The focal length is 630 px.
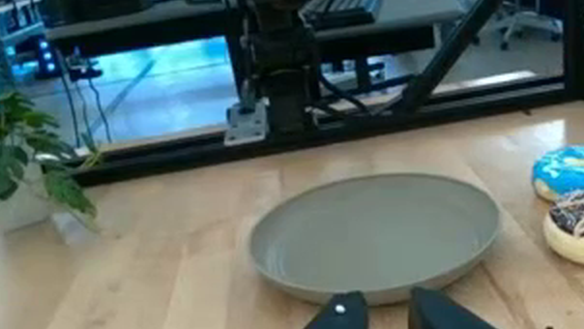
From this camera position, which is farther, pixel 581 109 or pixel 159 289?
pixel 581 109

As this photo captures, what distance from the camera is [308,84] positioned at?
761 mm

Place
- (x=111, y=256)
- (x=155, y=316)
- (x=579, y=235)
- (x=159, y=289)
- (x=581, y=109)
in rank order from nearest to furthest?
(x=579, y=235) < (x=155, y=316) < (x=159, y=289) < (x=111, y=256) < (x=581, y=109)

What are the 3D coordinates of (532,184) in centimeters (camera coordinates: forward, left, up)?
(55.4, -21.7, -1.8)

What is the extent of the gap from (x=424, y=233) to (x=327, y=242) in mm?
79

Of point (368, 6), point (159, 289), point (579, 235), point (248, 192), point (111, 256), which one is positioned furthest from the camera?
point (368, 6)

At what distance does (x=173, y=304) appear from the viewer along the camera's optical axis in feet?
1.57

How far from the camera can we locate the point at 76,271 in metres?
0.57

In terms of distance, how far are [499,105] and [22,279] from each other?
56.7 cm

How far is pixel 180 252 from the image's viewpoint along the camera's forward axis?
0.56 metres

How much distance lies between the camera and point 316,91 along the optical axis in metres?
0.79

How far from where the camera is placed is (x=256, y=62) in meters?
0.73

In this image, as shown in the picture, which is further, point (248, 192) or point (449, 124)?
point (449, 124)

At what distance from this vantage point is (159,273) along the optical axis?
20.96 inches

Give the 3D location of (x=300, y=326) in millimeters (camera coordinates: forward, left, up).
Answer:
(421, -6, -110)

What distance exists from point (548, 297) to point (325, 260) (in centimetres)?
16.7

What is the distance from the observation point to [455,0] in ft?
3.99

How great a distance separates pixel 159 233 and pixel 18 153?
0.17m

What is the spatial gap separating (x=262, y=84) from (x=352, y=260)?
0.34m

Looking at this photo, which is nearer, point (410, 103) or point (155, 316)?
point (155, 316)

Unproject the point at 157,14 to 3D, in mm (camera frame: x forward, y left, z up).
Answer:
(1267, 264, 295)

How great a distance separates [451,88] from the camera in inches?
33.14

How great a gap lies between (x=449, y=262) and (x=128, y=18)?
1.00 metres
